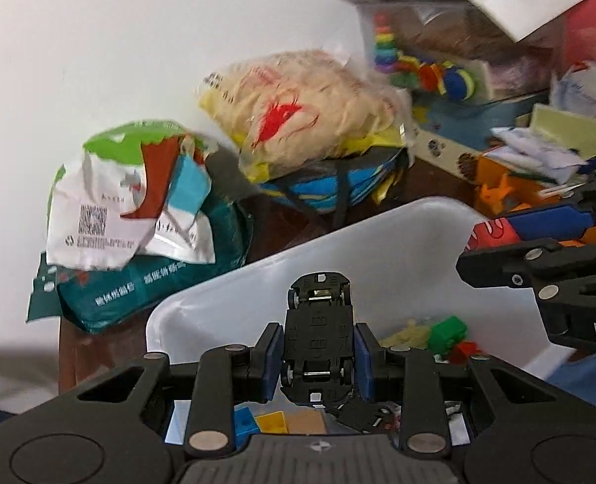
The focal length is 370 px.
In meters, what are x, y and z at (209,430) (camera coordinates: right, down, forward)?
(-0.017, 0.036, 0.063)

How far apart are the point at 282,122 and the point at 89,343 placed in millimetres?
381

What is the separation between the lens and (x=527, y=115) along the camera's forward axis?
48.6cm

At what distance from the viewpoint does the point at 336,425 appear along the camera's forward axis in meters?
0.273

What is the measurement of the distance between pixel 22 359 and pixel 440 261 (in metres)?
0.810

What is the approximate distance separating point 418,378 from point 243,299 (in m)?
0.203

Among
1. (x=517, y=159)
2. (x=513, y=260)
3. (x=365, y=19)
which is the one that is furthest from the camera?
(x=365, y=19)

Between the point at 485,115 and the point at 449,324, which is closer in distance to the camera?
the point at 449,324

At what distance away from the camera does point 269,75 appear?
0.431 metres

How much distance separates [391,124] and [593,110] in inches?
12.49

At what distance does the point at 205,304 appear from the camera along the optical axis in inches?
10.31

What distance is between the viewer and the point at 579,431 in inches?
1.94

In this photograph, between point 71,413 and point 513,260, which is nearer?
point 71,413

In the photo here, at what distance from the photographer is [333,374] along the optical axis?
132 mm

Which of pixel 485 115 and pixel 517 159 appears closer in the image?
pixel 517 159

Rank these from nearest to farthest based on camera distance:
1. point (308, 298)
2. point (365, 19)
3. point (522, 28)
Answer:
point (308, 298) < point (522, 28) < point (365, 19)

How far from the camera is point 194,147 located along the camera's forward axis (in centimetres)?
44.3

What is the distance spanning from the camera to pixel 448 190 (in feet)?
1.904

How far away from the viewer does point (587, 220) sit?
4.91 inches

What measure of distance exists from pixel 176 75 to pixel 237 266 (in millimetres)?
308

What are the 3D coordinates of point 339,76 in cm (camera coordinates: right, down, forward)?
(5.3, -21.9, 45.1)

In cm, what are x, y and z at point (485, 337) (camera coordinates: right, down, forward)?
(17.4, 8.8, 30.3)

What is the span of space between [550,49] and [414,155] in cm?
33.7
